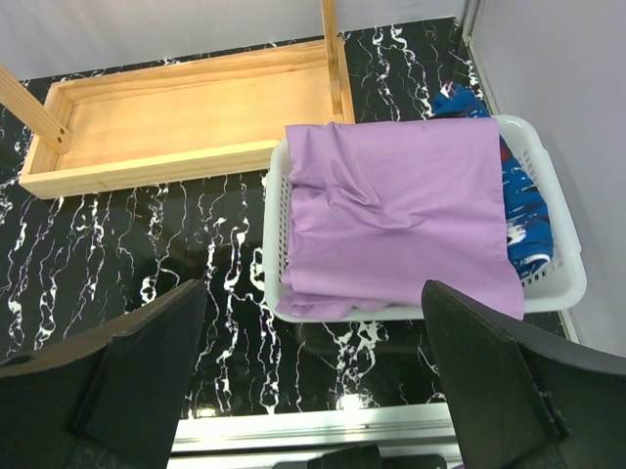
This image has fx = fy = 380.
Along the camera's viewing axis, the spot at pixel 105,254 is 61 cm out.
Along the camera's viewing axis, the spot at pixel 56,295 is 59 cm out.
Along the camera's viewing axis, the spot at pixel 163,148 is 69 cm out.
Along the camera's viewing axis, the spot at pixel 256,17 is 74 cm out.
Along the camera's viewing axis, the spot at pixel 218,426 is 48 cm out.
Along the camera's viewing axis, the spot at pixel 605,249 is 43 cm out.
